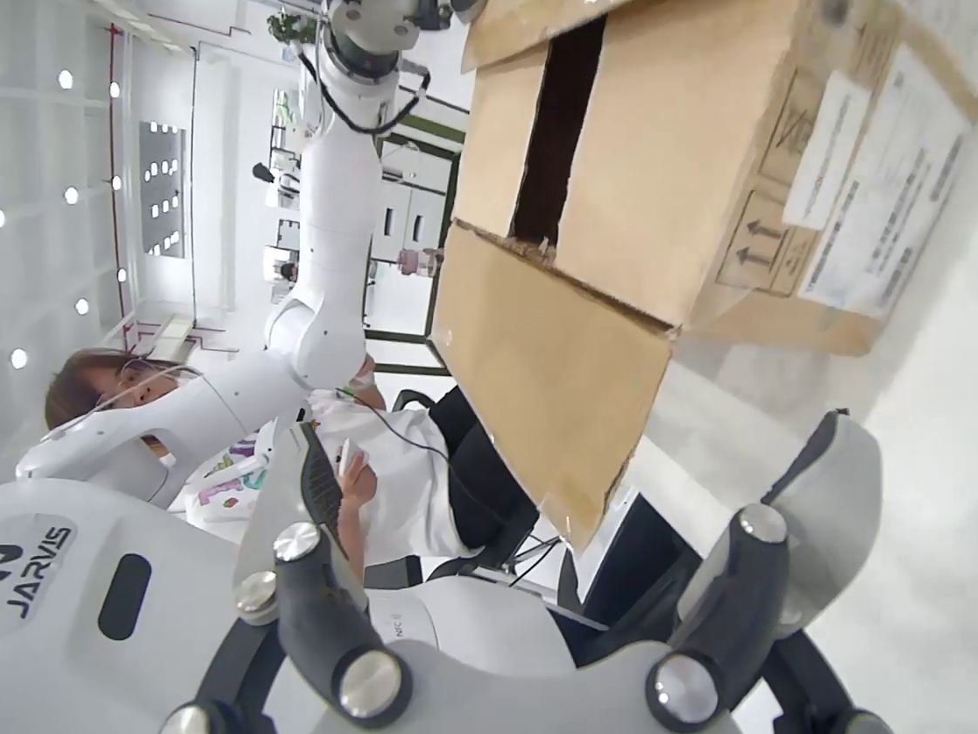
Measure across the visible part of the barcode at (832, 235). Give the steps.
True size ≈ 4.7 cm
Endpoints: (809, 290), (856, 181)
Size in the image = √((856 − 809)² + (290 − 181)²) = 119 px
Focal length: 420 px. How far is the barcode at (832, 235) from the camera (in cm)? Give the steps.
Depth = focal length × true size / size in the image = 420 × 4.7 / 119 = 16.6 cm
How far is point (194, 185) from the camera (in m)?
5.550
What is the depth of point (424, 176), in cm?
174.3
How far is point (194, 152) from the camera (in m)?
5.442
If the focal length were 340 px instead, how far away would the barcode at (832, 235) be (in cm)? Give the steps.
Depth = focal length × true size / size in the image = 340 × 4.7 / 119 = 13.4 cm
